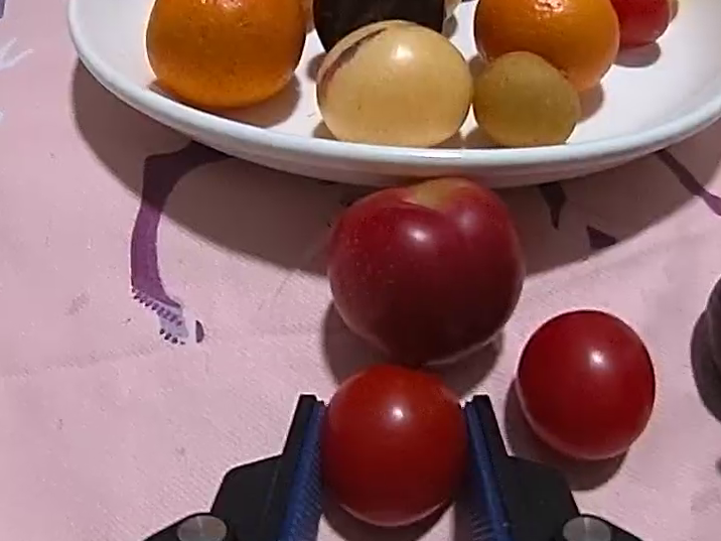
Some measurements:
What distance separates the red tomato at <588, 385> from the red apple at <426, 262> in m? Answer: around 0.039 meters
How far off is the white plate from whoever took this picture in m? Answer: around 0.189 meters
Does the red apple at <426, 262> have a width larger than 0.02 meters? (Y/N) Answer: Y
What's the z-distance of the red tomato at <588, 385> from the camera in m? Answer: around 0.111 meters
